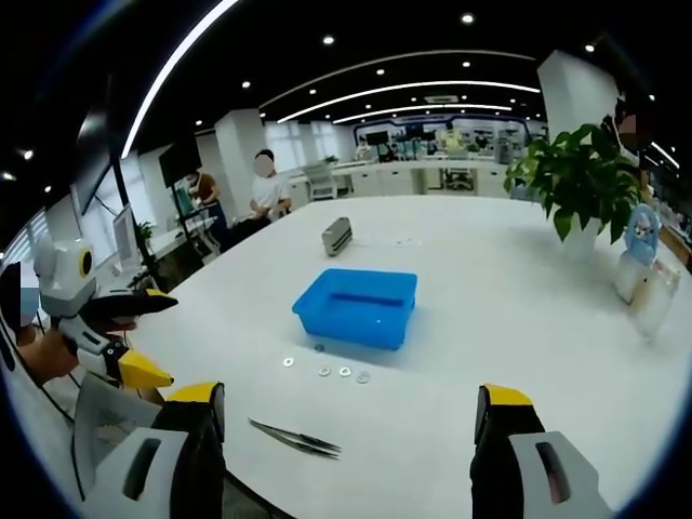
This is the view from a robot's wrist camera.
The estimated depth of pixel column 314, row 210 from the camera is 1.08 m.
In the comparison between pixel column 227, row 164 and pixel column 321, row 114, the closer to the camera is pixel column 227, row 164.
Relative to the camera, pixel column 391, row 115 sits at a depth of 4.91 m.
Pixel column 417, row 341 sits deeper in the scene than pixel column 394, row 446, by 0.12 m.
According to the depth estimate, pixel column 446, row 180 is 4.12 m from the camera.
